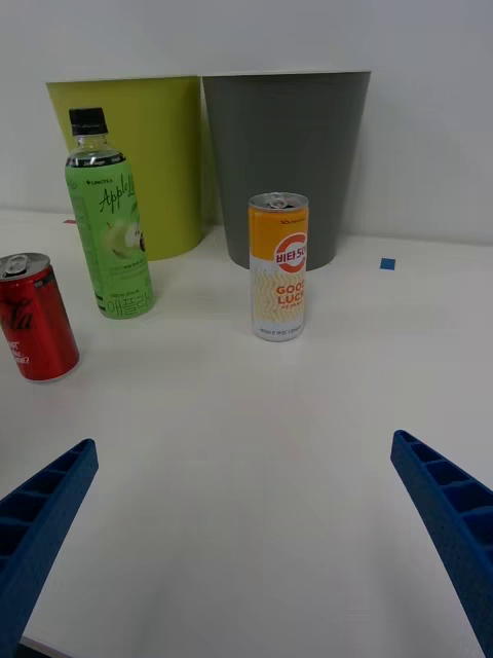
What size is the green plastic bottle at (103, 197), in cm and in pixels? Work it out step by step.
Physical size ~ 20.6 cm
Opposite edges: (83, 108), (130, 317)
Size in pixels = sqrt((130 - 83)**2 + (317 - 108)**2) = 214 px
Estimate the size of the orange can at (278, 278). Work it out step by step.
Physical size ~ 13.9 cm
Opposite edges: (278, 192), (278, 340)
Size in pixels = 340 - 192 = 148 px
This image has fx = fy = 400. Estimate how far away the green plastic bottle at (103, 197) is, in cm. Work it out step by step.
Distance from the camera = focal length * physical size / size in pixels = 400 * 20.6 / 214 = 38.5 cm
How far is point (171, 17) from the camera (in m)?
0.558
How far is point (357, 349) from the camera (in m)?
0.390
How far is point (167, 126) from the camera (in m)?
0.495
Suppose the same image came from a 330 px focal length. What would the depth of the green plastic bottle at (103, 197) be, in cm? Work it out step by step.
Distance from the camera = focal length * physical size / size in pixels = 330 * 20.6 / 214 = 31.8 cm
